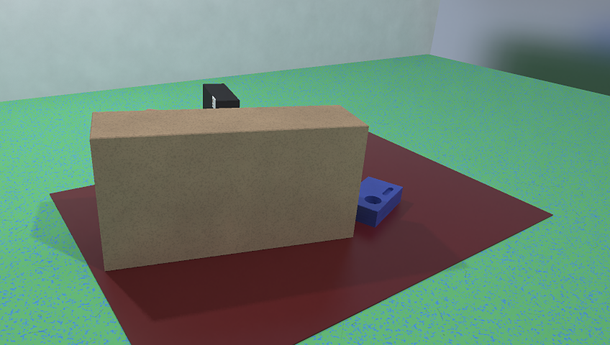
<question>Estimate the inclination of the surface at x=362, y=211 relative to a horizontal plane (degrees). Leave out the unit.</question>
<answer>89</answer>
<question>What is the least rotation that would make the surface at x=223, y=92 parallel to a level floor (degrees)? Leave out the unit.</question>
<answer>0</answer>
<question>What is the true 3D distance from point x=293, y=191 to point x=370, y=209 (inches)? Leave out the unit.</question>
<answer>4</answer>
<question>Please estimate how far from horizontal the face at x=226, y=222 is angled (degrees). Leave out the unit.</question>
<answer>90</answer>
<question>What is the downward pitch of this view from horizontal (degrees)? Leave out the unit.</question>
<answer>24</answer>
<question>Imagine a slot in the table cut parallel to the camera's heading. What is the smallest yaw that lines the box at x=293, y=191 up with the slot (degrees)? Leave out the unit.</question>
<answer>68</answer>
